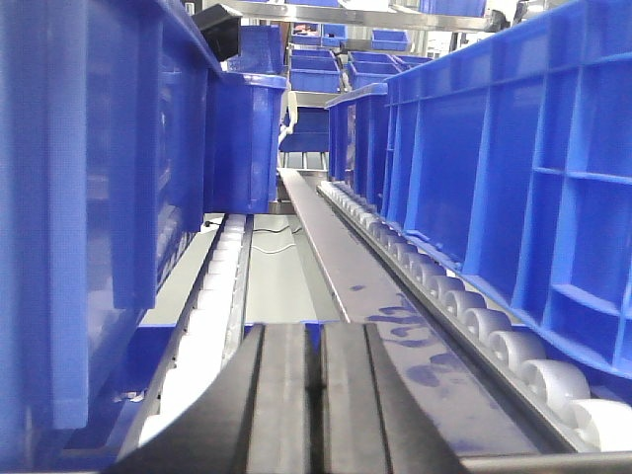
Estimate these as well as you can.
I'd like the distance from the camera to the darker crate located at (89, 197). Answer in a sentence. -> The distance from the camera to the darker crate located at (89, 197) is 17.2 centimeters.
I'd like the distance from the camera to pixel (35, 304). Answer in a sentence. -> The distance from the camera to pixel (35, 304) is 16.1 centimeters.
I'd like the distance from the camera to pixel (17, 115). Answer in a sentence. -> The distance from the camera to pixel (17, 115) is 14.6 centimeters.
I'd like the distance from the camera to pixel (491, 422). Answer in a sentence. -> The distance from the camera to pixel (491, 422) is 21.2 centimeters.
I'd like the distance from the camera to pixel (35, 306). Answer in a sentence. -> The distance from the camera to pixel (35, 306) is 16.1 centimeters.
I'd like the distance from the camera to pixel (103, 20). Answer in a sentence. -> The distance from the camera to pixel (103, 20) is 18.1 centimeters.
